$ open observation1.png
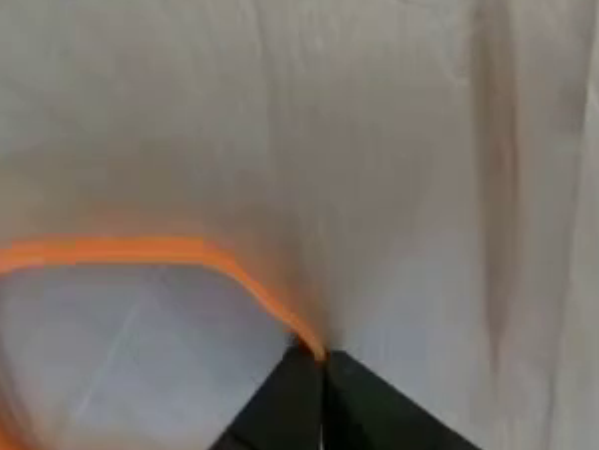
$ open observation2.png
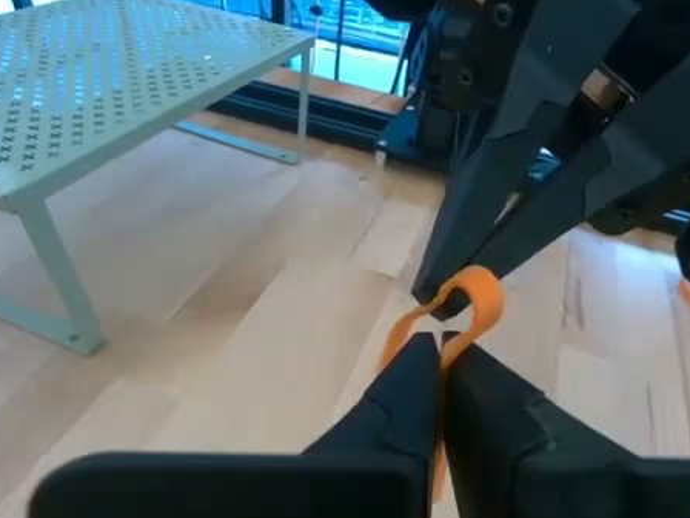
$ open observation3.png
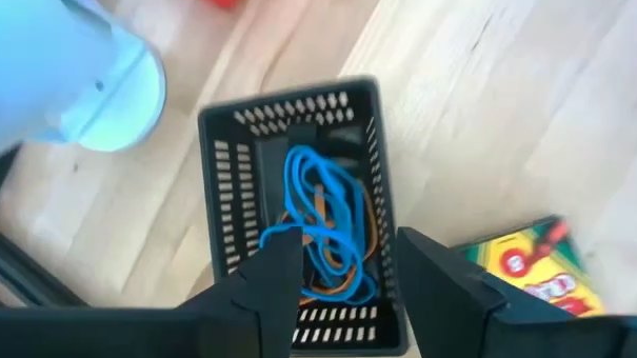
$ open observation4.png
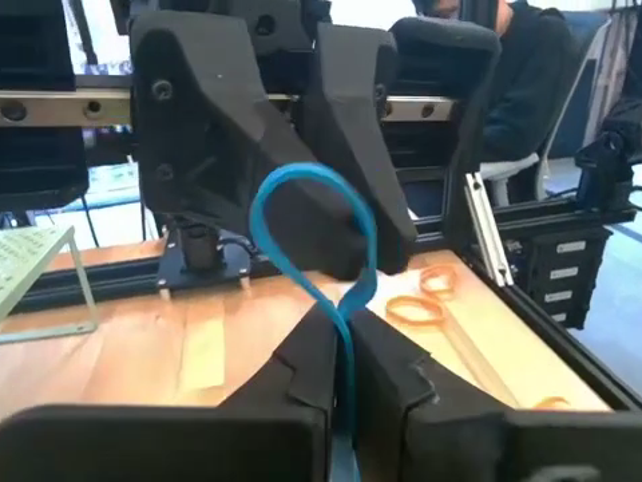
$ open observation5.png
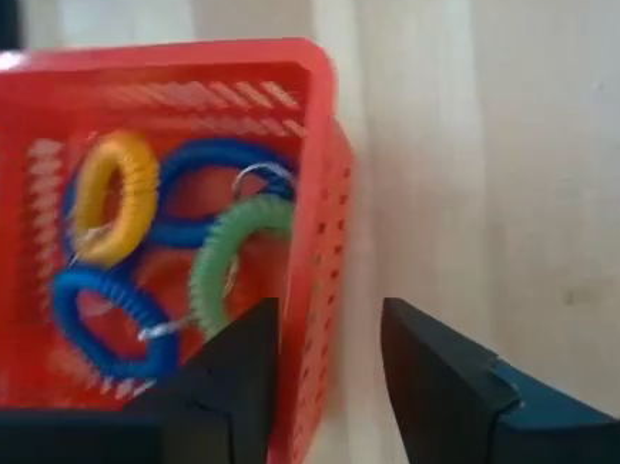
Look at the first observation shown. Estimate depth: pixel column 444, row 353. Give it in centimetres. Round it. 11 centimeters
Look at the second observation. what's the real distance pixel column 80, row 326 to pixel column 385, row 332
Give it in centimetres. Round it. 21 centimeters
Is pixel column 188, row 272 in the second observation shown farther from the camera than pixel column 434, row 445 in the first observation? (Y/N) Y
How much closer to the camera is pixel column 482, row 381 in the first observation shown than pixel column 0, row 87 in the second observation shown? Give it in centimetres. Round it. 22 centimeters
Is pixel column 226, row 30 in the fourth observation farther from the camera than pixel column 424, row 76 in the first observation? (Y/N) Y
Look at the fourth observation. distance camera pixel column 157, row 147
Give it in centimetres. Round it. 12 centimeters
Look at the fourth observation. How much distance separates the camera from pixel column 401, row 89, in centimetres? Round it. 17 centimeters
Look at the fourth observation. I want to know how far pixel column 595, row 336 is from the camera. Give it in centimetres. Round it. 163 centimeters
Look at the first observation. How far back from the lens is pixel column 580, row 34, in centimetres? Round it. 9 centimeters
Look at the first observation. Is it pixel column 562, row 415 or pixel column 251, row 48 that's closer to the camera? Pixel column 251, row 48
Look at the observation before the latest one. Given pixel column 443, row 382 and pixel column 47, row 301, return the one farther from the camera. Pixel column 47, row 301
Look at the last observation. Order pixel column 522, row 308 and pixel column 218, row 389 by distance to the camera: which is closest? Pixel column 218, row 389
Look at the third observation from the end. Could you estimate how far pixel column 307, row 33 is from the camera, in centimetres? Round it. 26 centimeters
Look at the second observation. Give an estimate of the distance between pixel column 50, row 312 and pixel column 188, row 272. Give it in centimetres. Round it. 10 centimeters
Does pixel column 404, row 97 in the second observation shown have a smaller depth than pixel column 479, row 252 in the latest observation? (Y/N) N
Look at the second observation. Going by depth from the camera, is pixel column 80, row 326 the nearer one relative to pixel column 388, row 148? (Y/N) Y
